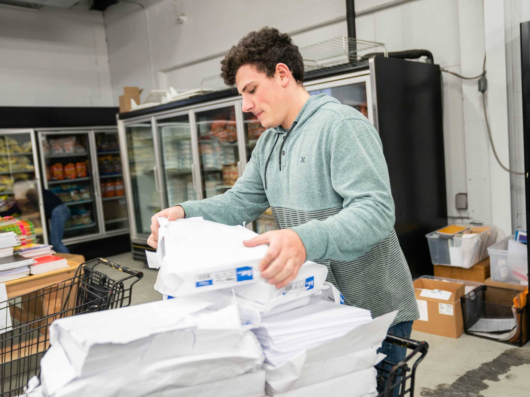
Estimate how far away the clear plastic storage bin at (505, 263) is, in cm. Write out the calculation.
Edge pixels: (508, 236), (508, 283)
Real size ~ 33.2 cm
Size in the image = 283 - 236 = 47 px
Focal length ~ 460 px
Depth = focal length * real size / size in the image = 460 * 33.2 / 47 = 324.9 cm
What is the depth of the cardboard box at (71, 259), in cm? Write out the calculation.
Edge pixels: (54, 255), (83, 256)
Real size ~ 23.8 cm
Size in the image = sqrt((83 - 54)**2 + (256 - 255)**2) = 29 px
Depth = focal length * real size / size in the image = 460 * 23.8 / 29 = 377.5 cm
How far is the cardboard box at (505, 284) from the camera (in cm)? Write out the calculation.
Edge pixels: (484, 280), (524, 289)
Real size ~ 28.0 cm
Size in the image = sqrt((524 - 484)**2 + (289 - 280)**2) = 41 px
Depth = focal length * real size / size in the image = 460 * 28.0 / 41 = 314.1 cm
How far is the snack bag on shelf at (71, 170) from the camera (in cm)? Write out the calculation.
Edge pixels: (70, 162), (70, 178)
Real size ~ 23.5 cm
Size in the image = 178 - 162 = 16 px
Depth = focal length * real size / size in the image = 460 * 23.5 / 16 = 675.6 cm
